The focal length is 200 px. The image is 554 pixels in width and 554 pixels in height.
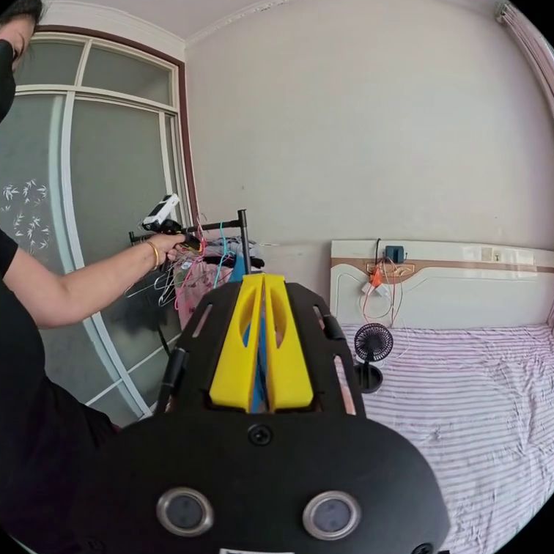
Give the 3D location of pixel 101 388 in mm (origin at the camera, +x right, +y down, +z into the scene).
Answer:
(-1357, 884, 1091)

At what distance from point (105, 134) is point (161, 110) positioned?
0.62 m

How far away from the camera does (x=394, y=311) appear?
1333mm

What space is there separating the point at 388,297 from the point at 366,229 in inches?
19.59

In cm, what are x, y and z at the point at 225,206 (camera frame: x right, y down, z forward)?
(-46.3, -64.2, 175.4)

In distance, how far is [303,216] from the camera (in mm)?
1549

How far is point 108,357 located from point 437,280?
2.49m

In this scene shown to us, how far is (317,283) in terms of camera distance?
66.25 inches

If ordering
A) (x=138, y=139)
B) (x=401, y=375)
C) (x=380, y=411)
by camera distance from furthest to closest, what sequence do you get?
(x=138, y=139) > (x=401, y=375) > (x=380, y=411)

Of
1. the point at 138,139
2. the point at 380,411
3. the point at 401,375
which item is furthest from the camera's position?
the point at 138,139

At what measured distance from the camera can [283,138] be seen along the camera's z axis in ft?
4.54

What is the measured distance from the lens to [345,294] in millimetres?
1488

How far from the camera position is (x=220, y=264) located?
5.029 ft

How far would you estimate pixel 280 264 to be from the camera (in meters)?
1.78

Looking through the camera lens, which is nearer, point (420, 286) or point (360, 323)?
point (420, 286)

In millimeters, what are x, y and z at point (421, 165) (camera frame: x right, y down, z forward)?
(1001, -748, 1082)

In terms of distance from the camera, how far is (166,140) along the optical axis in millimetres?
1505

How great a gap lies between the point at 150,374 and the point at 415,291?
2.33m

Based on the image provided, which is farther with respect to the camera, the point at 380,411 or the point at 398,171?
the point at 398,171

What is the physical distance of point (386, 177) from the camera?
1216mm

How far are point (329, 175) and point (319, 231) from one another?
42.5 cm

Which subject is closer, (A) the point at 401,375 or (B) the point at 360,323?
(A) the point at 401,375

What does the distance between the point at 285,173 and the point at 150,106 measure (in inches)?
53.33
